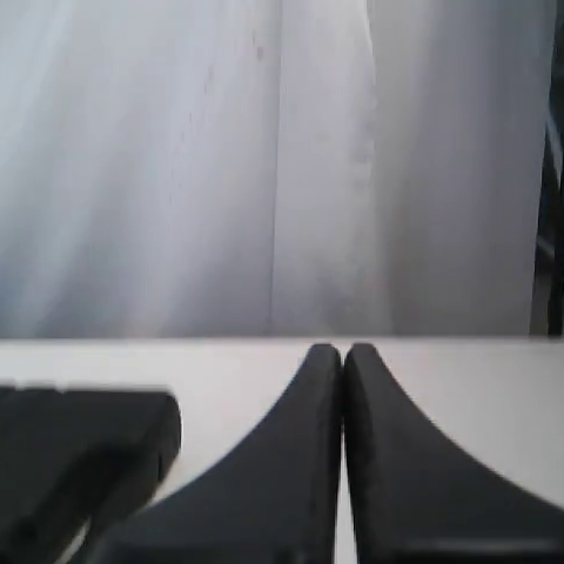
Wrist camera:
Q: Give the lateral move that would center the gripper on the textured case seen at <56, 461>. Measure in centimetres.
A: 19.5cm left
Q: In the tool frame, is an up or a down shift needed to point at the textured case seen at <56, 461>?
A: down
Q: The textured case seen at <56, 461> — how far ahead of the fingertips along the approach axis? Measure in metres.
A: 0.240m
